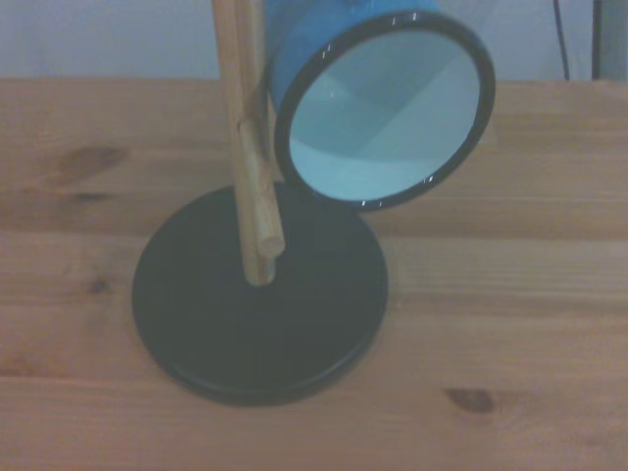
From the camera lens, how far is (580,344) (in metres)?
0.352

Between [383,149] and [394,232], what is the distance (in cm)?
14.7

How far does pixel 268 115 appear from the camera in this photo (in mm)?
265

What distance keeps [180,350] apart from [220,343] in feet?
0.074

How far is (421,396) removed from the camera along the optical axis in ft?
1.100

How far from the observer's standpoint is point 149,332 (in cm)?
34.9

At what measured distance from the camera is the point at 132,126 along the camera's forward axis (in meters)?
0.477

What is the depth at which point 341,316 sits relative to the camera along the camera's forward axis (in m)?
0.351

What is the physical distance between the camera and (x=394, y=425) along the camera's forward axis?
0.326 m

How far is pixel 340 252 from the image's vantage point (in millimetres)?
379

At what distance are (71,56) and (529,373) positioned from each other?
731mm

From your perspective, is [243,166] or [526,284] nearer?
[243,166]

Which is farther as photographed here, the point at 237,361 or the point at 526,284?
the point at 526,284

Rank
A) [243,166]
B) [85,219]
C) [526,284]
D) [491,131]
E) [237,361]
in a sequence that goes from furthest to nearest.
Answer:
1. [491,131]
2. [85,219]
3. [526,284]
4. [237,361]
5. [243,166]

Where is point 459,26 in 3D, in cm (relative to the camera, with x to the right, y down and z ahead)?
(5.1, -7.4, 21.2)

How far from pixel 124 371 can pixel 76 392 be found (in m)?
0.027

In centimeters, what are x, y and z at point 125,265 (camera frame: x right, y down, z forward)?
(-12.2, 1.8, 39.4)

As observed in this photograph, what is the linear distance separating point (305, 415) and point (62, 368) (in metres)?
0.143

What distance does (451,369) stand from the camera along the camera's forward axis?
0.344m

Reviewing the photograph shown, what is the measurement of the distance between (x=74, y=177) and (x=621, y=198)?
0.389 meters

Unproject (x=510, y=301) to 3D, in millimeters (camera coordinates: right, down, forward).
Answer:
(121, 39, 371)

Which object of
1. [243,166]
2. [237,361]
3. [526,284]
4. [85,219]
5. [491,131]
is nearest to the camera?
[243,166]

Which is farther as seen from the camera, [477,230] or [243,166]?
[477,230]
